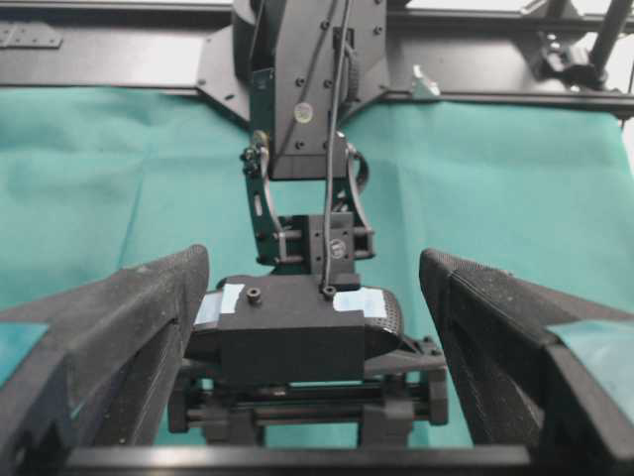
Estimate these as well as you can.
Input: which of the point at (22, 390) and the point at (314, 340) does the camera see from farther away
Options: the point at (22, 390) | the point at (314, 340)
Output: the point at (314, 340)
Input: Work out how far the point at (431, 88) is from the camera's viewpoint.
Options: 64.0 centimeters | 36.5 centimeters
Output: 64.0 centimeters
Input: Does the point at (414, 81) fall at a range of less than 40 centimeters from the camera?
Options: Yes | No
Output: No
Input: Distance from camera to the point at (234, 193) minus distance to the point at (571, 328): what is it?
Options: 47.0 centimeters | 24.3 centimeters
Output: 47.0 centimeters
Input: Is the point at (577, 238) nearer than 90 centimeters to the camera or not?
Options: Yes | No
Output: Yes
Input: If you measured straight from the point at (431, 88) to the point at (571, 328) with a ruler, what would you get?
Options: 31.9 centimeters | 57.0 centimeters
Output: 57.0 centimeters
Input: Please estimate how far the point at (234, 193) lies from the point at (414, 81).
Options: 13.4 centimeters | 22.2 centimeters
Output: 22.2 centimeters
